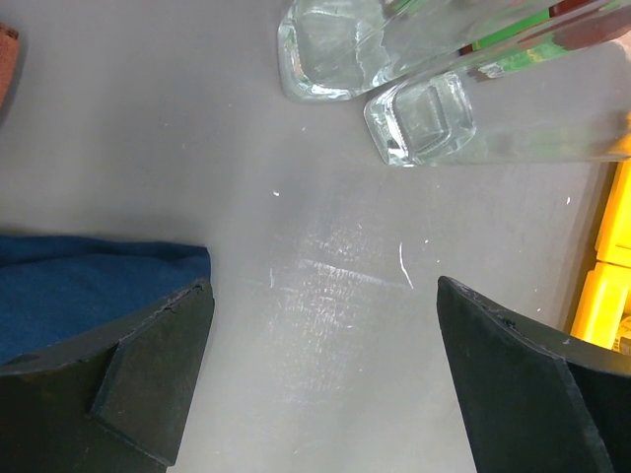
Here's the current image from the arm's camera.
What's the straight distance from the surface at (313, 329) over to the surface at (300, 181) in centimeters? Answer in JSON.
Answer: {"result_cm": 11.3}
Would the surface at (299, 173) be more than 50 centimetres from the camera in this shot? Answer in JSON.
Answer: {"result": false}
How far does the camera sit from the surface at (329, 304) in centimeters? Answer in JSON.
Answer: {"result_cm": 29.7}
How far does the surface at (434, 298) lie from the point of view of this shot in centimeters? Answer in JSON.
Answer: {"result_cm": 32.7}
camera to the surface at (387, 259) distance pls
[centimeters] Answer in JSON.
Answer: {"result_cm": 30.7}
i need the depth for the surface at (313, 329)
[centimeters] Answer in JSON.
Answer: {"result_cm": 29.6}
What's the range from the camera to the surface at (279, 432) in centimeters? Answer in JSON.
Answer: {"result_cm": 30.1}
